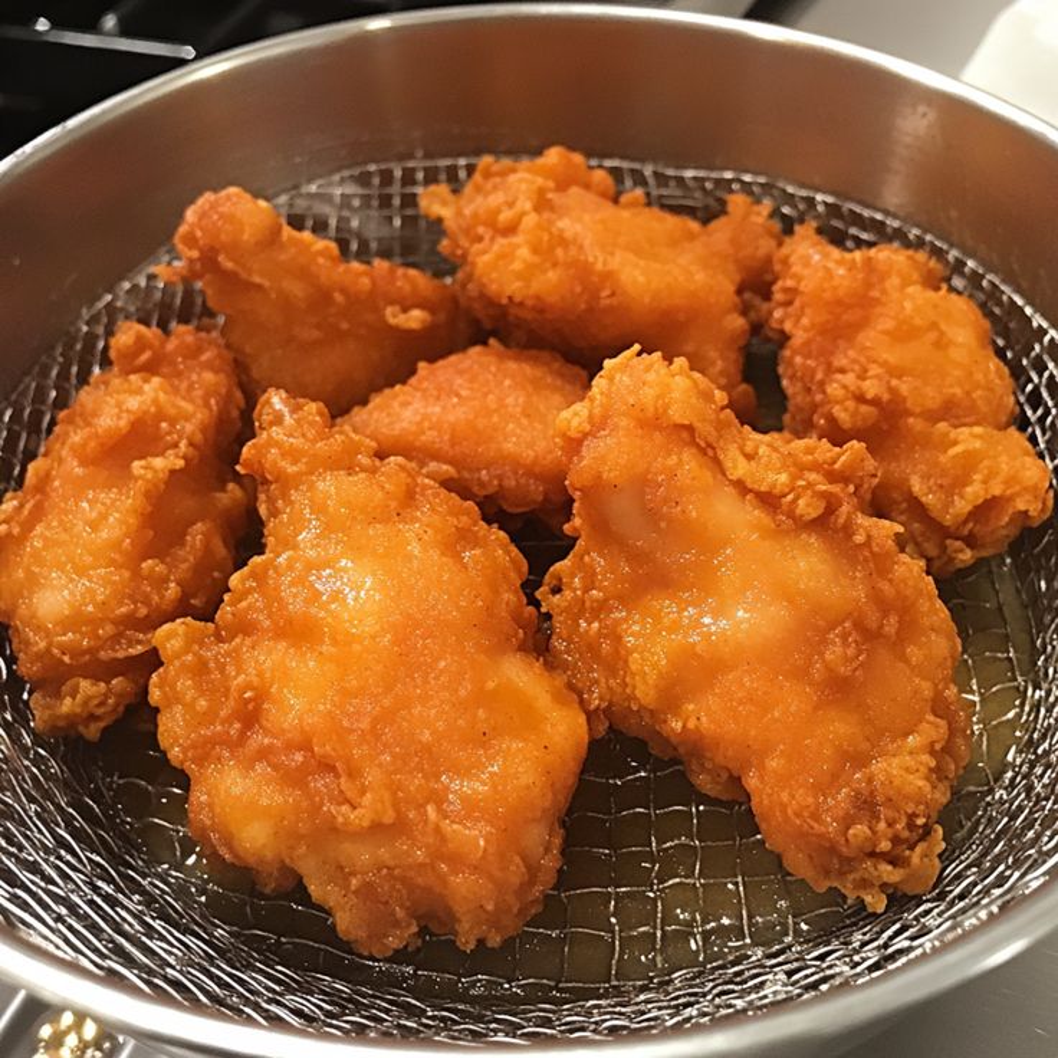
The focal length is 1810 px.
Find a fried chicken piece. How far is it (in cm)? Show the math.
Location: (371, 702)
Edges: (276, 391), (466, 948)
Apparent size = √((466 − 276)² + (948 − 391)²) = 589 px
Real size ≈ 11.0 cm
Depth = focal length × real size / apparent size = 1810 × 11.0 / 589 = 33.8 cm
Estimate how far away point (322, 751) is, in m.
0.330
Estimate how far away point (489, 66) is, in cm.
44.7
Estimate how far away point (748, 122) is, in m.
0.444
